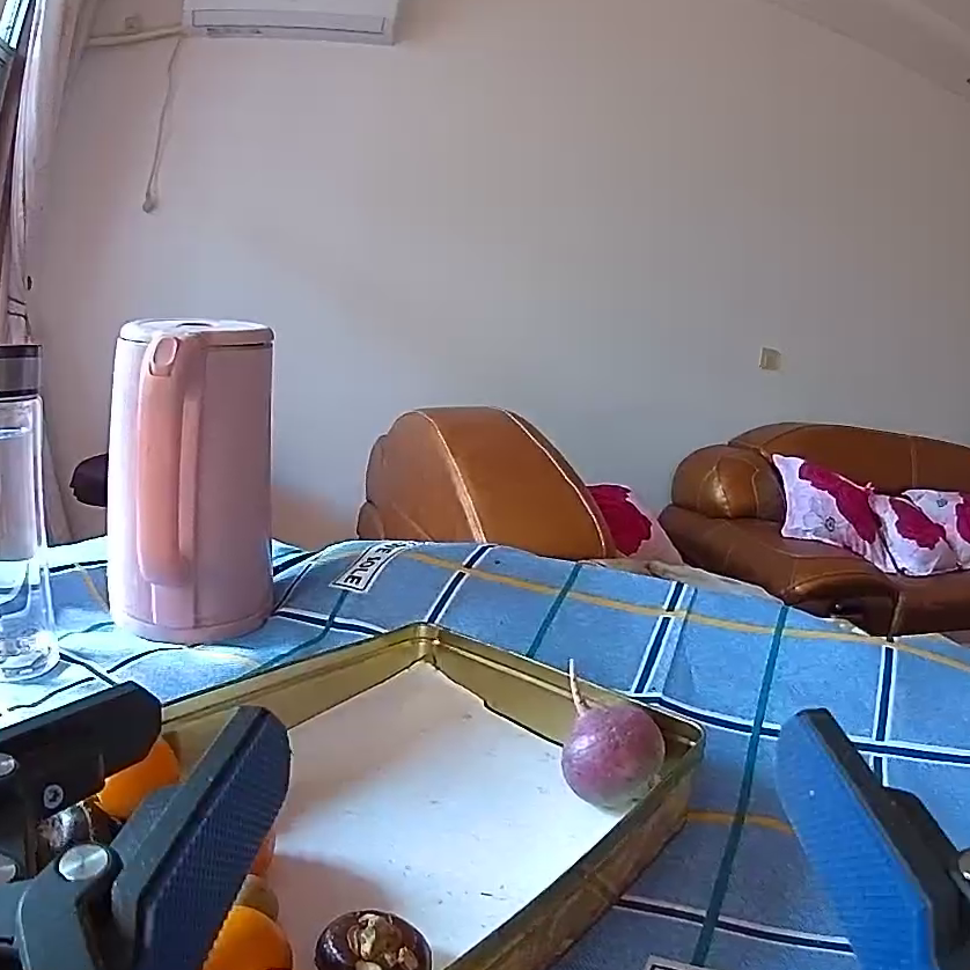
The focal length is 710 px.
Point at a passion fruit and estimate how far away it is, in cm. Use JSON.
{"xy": [611, 751], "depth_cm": 31.8}
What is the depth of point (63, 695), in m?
0.36
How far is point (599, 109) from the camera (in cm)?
241.2
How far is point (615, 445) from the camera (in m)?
2.75
